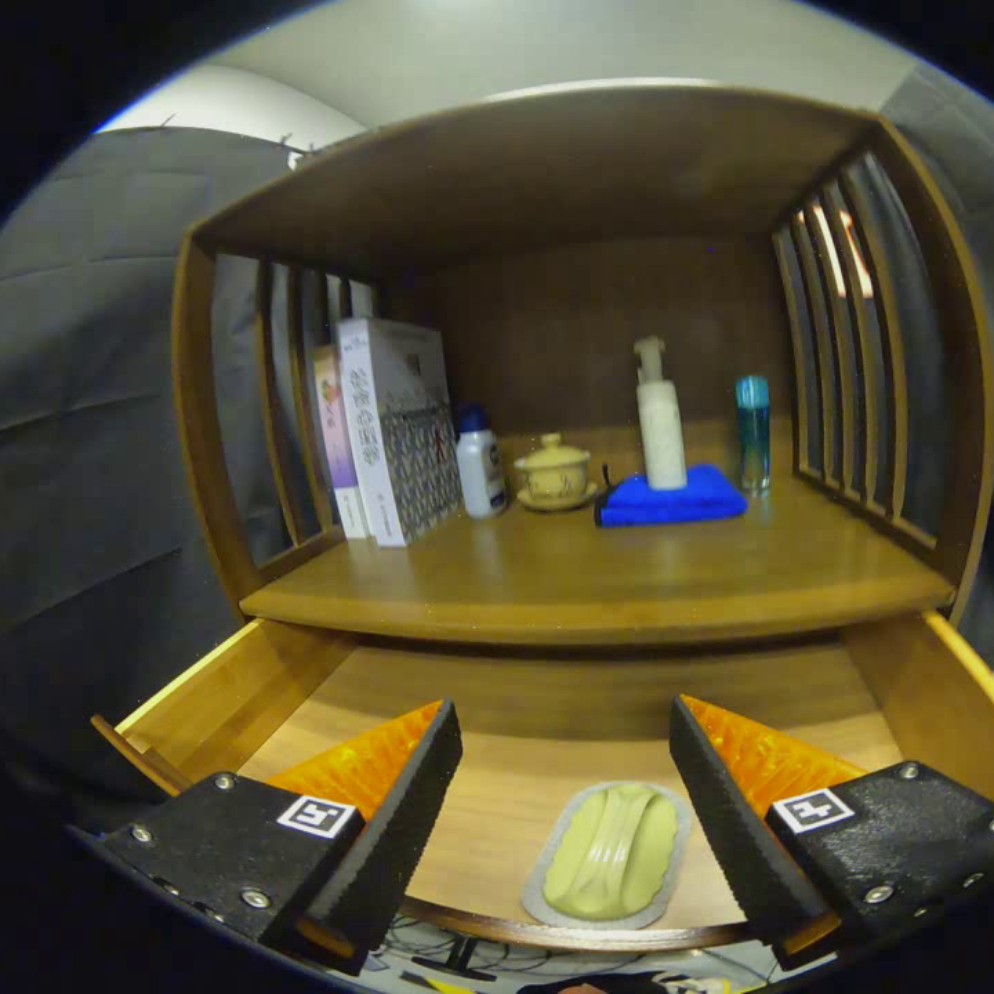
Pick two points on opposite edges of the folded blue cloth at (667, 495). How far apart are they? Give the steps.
Physical size ~ 13.3 cm
Endpoints: (598, 504), (736, 488)
Size in the image = sqrt((736 - 598)**2 + (504 - 488)**2) = 139 px
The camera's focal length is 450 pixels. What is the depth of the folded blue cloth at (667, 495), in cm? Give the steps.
Distance from the camera = focal length * physical size / size in the image = 450 * 13.3 / 139 = 43.1 cm
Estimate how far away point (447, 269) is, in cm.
50.6
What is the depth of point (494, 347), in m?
0.533
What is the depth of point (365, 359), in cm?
35.8
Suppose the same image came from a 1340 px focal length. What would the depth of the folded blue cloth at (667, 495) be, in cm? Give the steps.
Distance from the camera = focal length * physical size / size in the image = 1340 * 13.3 / 139 = 128.2 cm
